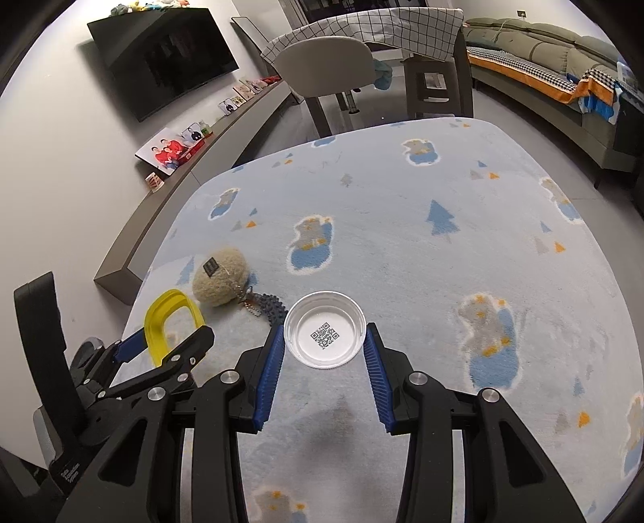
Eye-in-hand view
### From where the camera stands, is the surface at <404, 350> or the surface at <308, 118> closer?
The surface at <404, 350>, it seems.

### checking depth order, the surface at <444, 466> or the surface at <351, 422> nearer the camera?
The surface at <444, 466> is nearer the lens.

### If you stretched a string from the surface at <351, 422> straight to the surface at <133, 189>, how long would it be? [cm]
130.3 cm or so.

